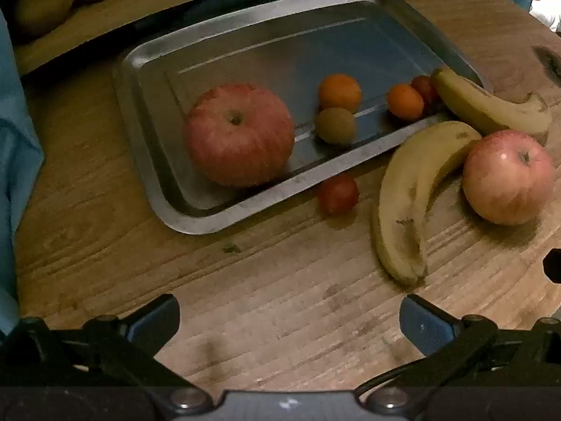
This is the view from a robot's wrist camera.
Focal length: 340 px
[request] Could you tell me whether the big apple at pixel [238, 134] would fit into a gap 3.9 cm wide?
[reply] No.
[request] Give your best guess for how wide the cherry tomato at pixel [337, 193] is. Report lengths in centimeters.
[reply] Approx. 2.5 cm.
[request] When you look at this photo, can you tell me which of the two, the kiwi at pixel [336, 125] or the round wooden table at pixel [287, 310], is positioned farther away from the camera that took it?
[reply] The kiwi.
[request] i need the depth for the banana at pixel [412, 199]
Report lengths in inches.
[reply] Approx. 7.3 in.
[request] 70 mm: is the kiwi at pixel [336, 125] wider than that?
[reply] No.
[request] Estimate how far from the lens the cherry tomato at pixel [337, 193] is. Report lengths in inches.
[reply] Approx. 7.9 in.
